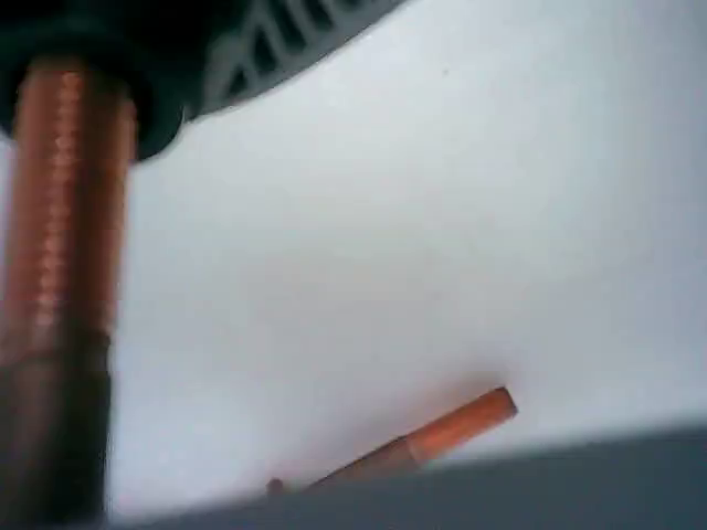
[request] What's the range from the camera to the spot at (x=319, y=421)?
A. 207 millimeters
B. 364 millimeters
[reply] A. 207 millimeters
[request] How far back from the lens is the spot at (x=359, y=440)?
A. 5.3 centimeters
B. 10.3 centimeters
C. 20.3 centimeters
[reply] C. 20.3 centimeters
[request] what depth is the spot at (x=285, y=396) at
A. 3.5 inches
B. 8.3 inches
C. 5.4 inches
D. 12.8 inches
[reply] B. 8.3 inches
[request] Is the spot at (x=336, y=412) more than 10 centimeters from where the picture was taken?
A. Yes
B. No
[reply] A. Yes
